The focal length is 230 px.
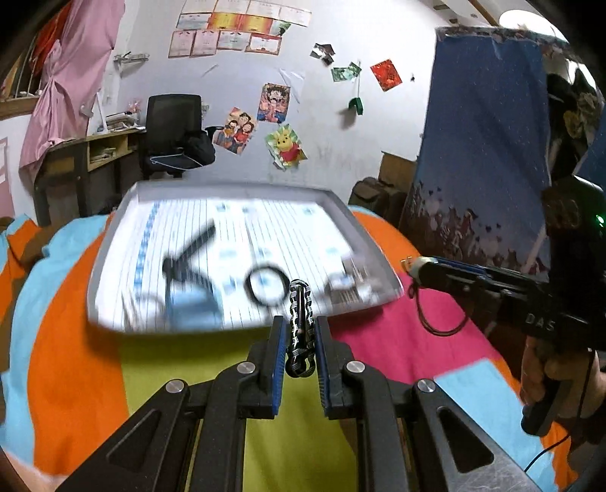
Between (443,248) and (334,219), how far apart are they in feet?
2.665

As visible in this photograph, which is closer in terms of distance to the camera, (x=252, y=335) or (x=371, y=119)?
(x=252, y=335)

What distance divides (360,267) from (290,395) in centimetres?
16.0

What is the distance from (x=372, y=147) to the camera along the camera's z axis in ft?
7.172

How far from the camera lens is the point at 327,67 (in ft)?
5.169

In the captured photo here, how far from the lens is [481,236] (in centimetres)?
73.7

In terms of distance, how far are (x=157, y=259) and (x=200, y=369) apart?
13.7 cm

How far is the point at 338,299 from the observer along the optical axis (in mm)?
247

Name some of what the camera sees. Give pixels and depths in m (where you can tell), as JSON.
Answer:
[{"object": "wooden desk", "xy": [87, 151]}, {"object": "bedspread", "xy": [76, 341]}, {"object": "black-and-white braided bracelet", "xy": [300, 299]}, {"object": "tall blue fabric panel", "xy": [485, 151], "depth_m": 0.642}, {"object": "black ring", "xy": [267, 284]}, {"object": "black office chair", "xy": [174, 132], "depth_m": 1.330}]

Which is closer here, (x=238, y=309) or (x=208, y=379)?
(x=208, y=379)

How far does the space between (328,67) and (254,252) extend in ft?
7.357

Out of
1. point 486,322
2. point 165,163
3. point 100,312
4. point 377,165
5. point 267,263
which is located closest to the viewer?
point 100,312

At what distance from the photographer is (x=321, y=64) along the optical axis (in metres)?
1.550

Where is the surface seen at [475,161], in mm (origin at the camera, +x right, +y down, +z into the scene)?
(745, -432, 703)

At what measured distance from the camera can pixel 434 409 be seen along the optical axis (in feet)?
0.161

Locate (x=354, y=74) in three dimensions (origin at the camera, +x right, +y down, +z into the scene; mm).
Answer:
(537, -1845, 1672)

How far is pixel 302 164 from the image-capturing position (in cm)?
208.5

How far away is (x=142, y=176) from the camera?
63.30 inches
